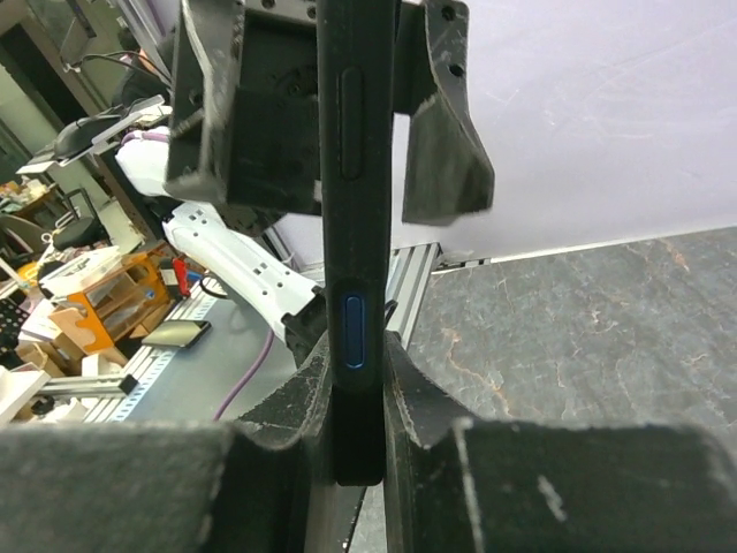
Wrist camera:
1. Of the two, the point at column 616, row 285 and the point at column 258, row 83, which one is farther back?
the point at column 616, row 285
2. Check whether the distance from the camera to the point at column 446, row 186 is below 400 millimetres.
yes
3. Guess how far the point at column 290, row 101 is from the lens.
192 millimetres
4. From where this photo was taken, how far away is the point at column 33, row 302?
2780 millimetres
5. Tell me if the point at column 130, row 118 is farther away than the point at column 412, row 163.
yes
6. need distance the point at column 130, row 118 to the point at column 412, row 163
478 millimetres
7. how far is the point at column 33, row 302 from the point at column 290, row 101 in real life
3306 millimetres
